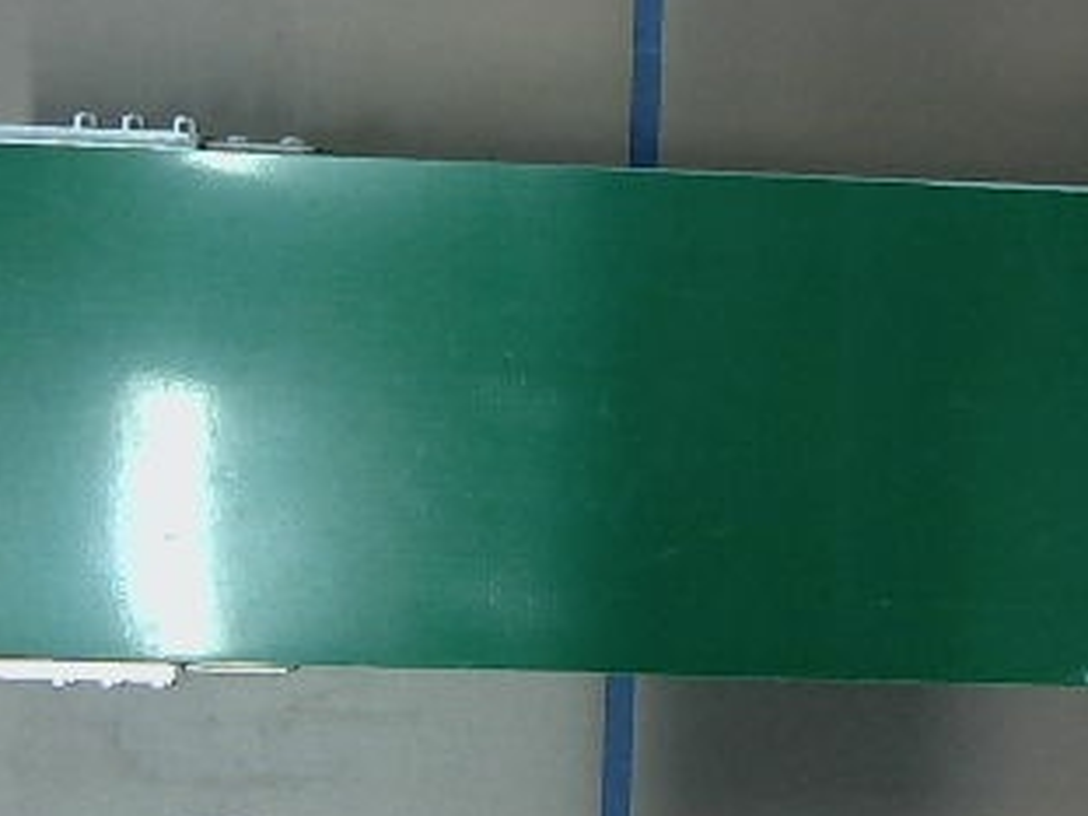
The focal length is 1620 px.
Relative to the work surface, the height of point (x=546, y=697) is 0.00 metres.
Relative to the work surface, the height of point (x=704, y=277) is 0.07 metres.
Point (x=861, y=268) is 0.07 metres above the work surface.
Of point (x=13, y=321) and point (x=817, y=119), point (x=13, y=321) is higher.
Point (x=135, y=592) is 0.07 metres above the work surface.
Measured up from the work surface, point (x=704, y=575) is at 0.07 metres.
